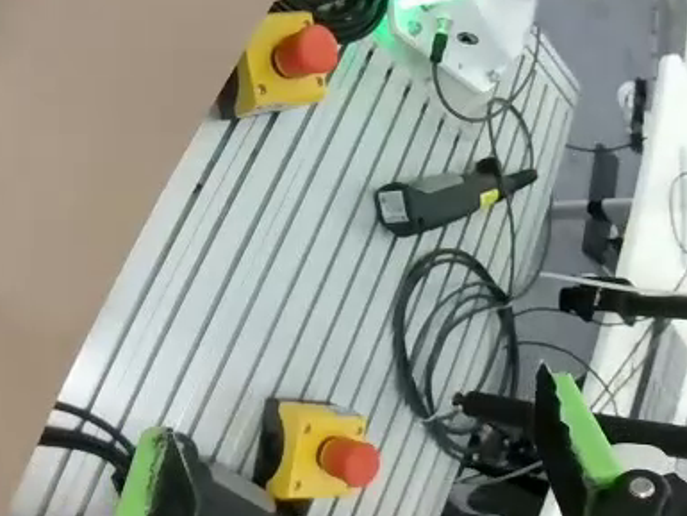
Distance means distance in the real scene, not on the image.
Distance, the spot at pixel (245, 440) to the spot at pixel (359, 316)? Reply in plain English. Measured in 3D, the distance from the spot at pixel (245, 440) to the spot at pixel (359, 316) is 6.4 in.
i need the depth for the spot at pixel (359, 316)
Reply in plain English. From where the picture was taken, the spot at pixel (359, 316) is about 24.4 in away.
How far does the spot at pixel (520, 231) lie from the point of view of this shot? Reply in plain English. Looking through the camera, the spot at pixel (520, 231) is about 30.6 in away.
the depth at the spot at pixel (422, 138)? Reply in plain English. Along the camera's viewing axis, the spot at pixel (422, 138) is 25.9 in out.
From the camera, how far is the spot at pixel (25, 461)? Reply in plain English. The estimated depth of the spot at pixel (25, 461) from the camera is 11.7 in.
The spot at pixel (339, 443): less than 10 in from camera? Nope
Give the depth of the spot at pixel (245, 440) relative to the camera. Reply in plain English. Along the camera's viewing axis, the spot at pixel (245, 440) is 21.4 in out.
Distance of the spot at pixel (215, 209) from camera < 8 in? Nope
